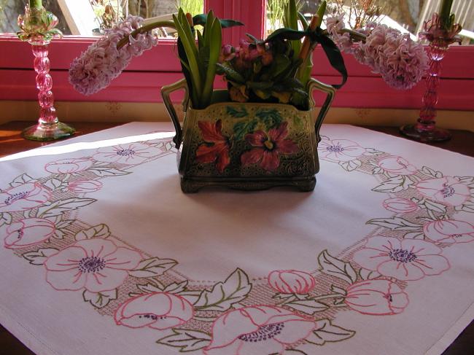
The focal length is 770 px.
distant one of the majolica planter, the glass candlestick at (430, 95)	the glass candlestick
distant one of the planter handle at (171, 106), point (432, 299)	the planter handle at (171, 106)
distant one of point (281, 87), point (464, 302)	point (281, 87)
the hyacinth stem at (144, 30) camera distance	4.1 ft
